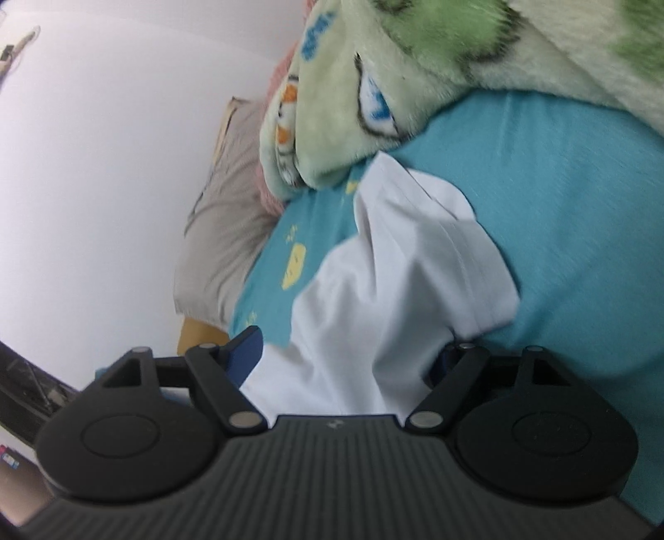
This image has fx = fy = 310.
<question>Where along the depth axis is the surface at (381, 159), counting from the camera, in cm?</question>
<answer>approximately 22.4 centimeters</answer>
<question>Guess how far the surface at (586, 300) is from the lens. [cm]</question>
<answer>approximately 7.2 centimeters</answer>
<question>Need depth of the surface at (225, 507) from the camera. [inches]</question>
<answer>approximately 1.3 inches</answer>
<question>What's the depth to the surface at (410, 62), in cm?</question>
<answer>approximately 14.6 centimeters</answer>
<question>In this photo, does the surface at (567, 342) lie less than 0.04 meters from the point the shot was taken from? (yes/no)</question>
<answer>no</answer>
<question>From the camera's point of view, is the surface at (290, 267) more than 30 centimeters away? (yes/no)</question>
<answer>yes</answer>
